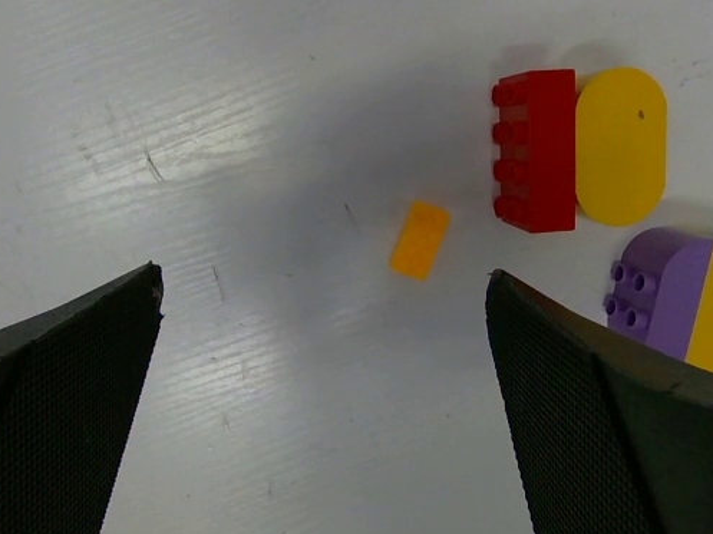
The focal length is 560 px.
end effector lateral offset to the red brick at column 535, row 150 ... 0.08 m right
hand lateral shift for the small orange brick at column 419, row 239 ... 0.04 m right
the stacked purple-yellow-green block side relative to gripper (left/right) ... right
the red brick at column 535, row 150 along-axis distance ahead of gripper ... 0.08 m
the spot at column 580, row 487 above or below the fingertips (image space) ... below
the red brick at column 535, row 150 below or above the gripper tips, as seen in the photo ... above
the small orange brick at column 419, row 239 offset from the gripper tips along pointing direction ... 0.07 m
